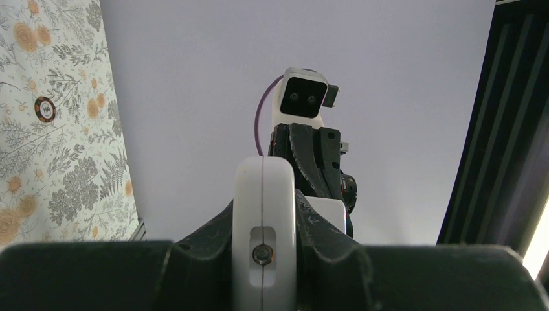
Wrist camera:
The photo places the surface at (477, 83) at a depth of 74.0 cm.
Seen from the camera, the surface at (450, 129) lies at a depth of 78.0 cm.
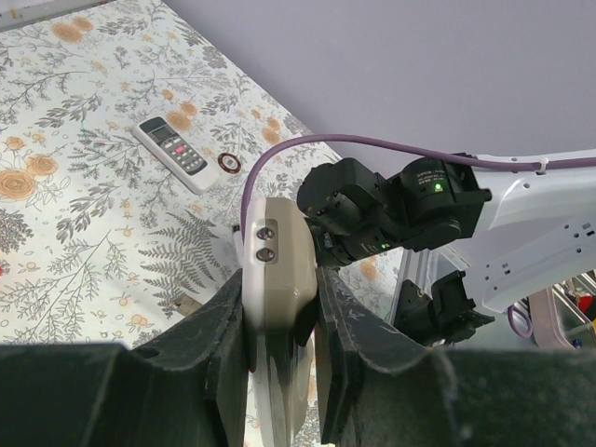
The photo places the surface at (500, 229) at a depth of 87.1 cm.
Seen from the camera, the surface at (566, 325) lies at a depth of 103.8 cm.
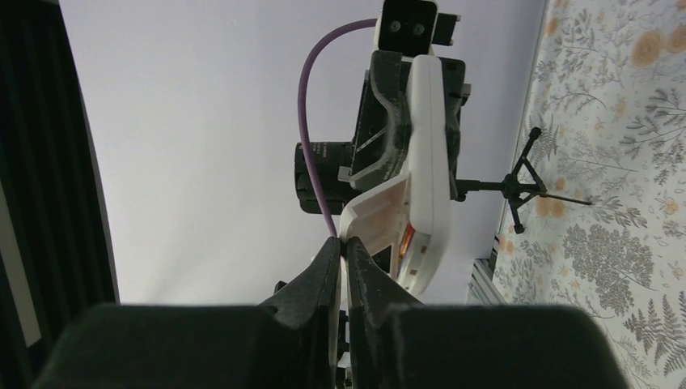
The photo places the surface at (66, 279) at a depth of 210.4 cm.
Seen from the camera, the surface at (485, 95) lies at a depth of 74.9 cm.
